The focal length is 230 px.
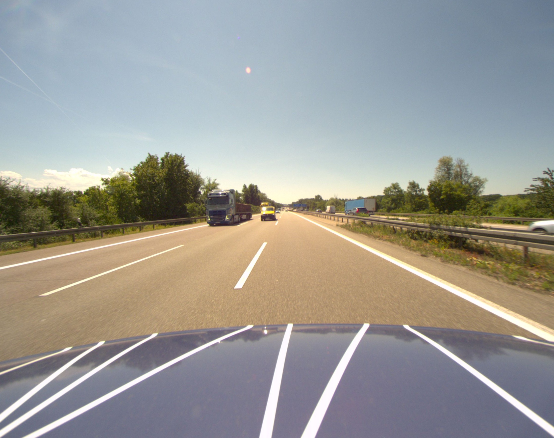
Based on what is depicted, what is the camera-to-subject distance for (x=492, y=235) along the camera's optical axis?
20.5 ft

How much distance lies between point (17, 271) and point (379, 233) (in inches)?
561

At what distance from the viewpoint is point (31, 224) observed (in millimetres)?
15275

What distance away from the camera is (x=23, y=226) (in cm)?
1394

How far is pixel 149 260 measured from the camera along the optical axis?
8208 mm

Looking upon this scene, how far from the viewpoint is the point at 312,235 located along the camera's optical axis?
13641mm

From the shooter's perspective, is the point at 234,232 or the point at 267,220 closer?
the point at 234,232

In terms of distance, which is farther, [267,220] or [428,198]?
[428,198]

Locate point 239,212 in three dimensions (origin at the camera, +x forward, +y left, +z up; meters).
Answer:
(28.61, 4.62, 0.84)

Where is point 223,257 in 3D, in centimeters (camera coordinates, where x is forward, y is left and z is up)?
(810, 184, -135)

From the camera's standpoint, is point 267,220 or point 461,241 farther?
point 267,220

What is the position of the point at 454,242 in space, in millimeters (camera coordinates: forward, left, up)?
(7159, -5895, -784)

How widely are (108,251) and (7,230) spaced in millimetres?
8391

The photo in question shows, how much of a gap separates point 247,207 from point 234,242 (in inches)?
916

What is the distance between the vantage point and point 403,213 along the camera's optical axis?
4695 cm

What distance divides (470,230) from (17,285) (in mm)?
12646

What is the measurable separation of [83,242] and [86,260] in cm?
794

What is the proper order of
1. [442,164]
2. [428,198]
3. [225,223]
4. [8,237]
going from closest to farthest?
[8,237], [225,223], [428,198], [442,164]

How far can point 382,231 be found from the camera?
11800 millimetres

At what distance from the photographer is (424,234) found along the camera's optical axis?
8.46 meters

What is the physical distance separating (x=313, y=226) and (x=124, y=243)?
13479 millimetres

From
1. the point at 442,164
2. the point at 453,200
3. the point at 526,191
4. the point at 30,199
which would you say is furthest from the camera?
the point at 442,164

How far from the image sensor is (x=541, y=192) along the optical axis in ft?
87.9
